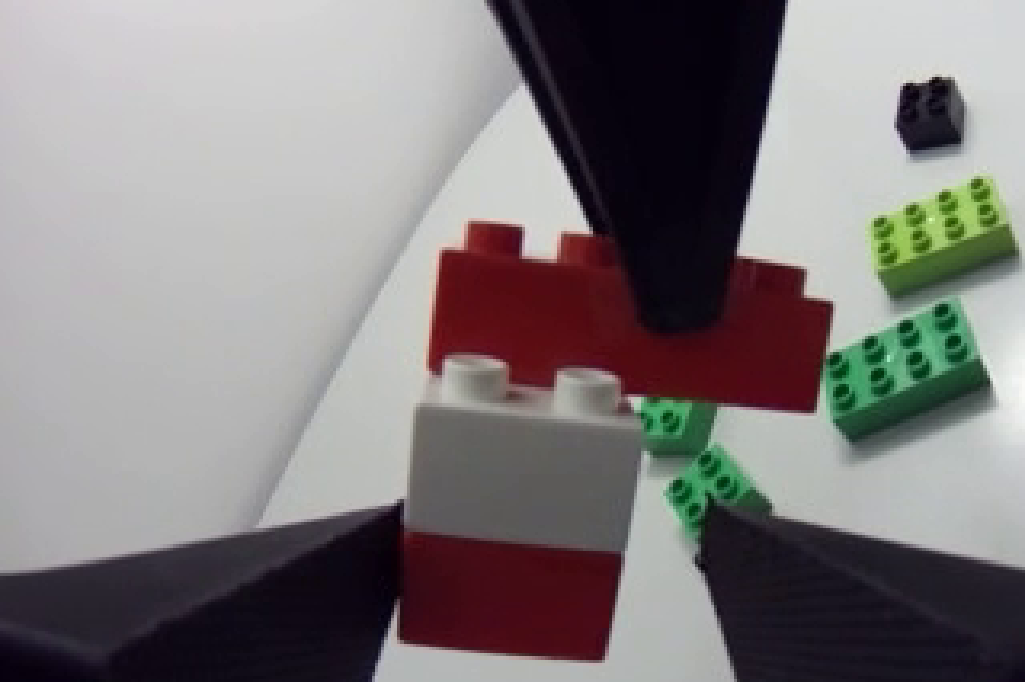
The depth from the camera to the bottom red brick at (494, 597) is 99 mm.
